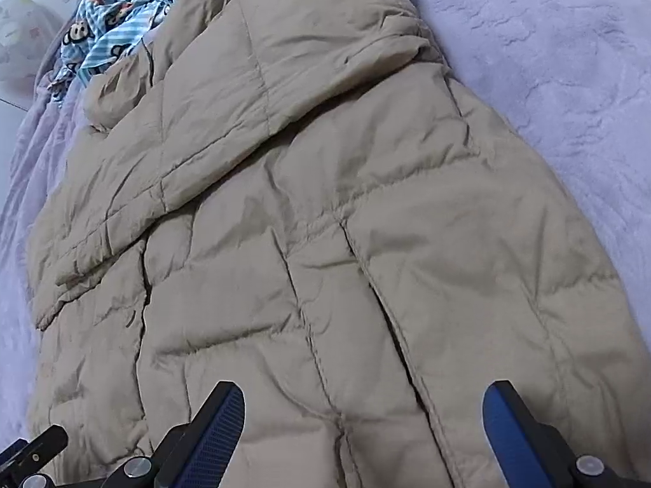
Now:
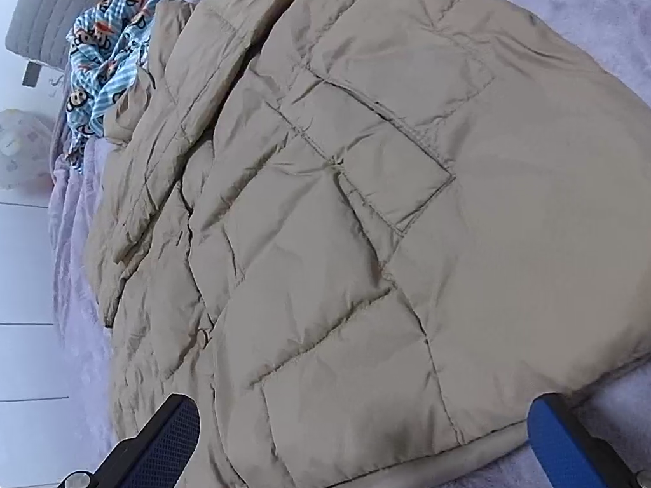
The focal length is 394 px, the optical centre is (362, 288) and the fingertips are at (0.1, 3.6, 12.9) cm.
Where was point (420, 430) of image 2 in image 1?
out of view
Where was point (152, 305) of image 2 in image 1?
[88, 384]
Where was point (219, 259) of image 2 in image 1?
[172, 404]
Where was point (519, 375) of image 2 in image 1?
out of view
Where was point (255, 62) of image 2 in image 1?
[276, 158]
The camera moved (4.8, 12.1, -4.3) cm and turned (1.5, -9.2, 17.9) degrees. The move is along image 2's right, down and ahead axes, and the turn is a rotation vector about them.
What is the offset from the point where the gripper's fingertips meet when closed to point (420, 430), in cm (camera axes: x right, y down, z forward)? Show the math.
In image 1: out of view, so can't triangulate
Depth ~ 14.4 cm
Right of the camera ~ 2.3 cm
Down from the camera ~ 5.5 cm
Offset = (right, down, depth) - fingertips = (2.3, 5.5, 14.4) - (0.1, 3.6, 12.9) = (2.2, 1.9, 1.5) cm
Between the fingers? no
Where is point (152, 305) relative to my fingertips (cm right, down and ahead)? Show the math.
In image 1: (88, 384)
Lens distortion: too large to triangulate
Depth ~ 31.2 cm
Right of the camera ~ -18.5 cm
Down from the camera ~ 1.6 cm
Offset = (right, down, depth) - fingertips = (-18.5, 1.6, 31.2) - (0.1, 3.6, 12.9) = (-18.6, -2.0, 18.3) cm
Between the fingers? no
